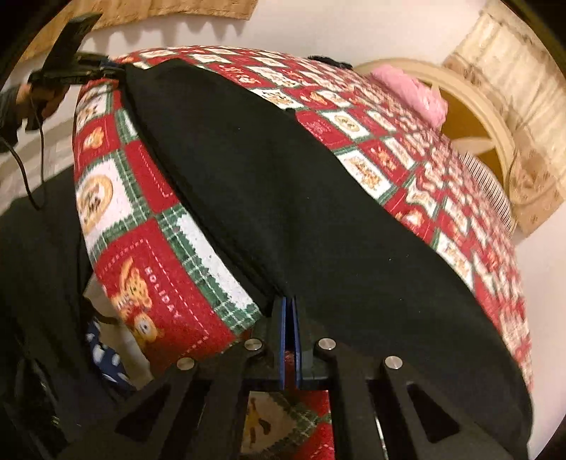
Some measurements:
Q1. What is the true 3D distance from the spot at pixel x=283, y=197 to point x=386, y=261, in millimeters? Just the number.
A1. 94

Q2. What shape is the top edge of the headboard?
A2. The top edge of the headboard is curved, like an arch.

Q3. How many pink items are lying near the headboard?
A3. One

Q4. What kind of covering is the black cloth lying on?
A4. A red patterned bedspread

